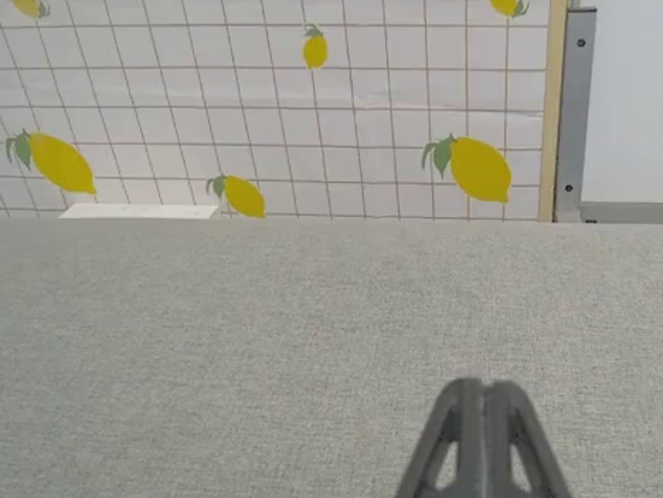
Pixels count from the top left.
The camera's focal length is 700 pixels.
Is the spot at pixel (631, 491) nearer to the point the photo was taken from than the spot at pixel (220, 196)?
Yes.
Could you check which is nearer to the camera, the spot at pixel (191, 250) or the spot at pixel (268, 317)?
That's the spot at pixel (268, 317).
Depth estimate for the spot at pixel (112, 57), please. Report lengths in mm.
About 988 mm from the camera.
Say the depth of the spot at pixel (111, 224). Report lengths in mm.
Estimated at 509 mm.
